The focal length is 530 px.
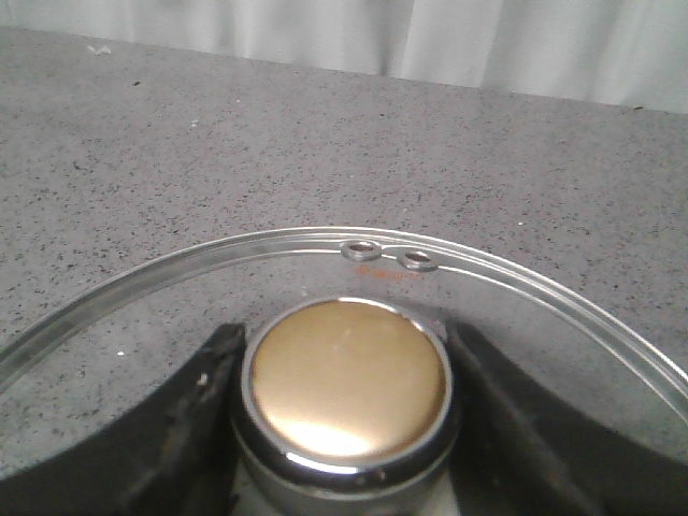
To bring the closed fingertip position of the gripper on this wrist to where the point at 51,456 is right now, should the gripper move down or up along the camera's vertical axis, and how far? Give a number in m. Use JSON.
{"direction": "down", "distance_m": 0.037}

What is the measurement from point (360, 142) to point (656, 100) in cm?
26.8

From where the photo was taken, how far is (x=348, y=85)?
525mm

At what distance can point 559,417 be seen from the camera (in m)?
0.07

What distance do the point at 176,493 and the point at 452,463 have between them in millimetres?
59

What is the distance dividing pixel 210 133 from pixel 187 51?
18.7 cm

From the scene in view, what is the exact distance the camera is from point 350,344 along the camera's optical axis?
0.311 feet

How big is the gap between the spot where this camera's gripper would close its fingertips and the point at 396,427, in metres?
0.04

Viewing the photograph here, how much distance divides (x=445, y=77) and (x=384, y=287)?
0.34 m

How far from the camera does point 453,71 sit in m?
0.50

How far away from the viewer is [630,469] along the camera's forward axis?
60 mm

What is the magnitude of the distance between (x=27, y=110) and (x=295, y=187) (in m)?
0.25

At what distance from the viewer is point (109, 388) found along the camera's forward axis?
186mm

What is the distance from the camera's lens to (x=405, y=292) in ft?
0.72

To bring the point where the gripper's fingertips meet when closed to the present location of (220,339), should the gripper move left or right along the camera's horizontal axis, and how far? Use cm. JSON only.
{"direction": "left", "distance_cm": 2.4}

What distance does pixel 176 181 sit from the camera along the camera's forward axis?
377mm

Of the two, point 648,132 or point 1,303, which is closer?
point 1,303

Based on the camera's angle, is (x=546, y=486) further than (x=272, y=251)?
No

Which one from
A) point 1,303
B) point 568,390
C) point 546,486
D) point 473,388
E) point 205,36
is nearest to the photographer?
point 546,486

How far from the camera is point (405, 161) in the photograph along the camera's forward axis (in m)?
0.41

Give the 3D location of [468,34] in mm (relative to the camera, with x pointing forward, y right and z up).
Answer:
(473, 109, 179)

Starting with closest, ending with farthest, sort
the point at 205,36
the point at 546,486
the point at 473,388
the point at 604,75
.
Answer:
the point at 546,486 < the point at 473,388 < the point at 604,75 < the point at 205,36

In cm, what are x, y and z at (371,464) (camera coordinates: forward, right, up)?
(7.6, 0.4, -3.3)

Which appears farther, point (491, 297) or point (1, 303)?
point (1, 303)

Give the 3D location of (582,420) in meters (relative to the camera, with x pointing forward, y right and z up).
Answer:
(0.074, 0.033, -0.026)

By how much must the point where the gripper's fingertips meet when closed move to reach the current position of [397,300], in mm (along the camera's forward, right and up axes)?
(102, 22, 7)

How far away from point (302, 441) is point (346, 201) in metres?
0.29
